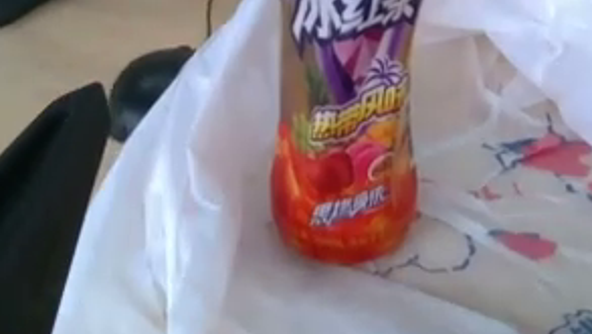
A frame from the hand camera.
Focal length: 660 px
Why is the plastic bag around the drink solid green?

The bag isn't green; it's a whitish, see-through plastic with some red and blue printing.

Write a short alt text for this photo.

Colourful drink bottle on a white plastic bag

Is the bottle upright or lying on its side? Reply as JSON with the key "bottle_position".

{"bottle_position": "upright"}

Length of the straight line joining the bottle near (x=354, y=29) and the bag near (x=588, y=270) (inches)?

5.8 in.

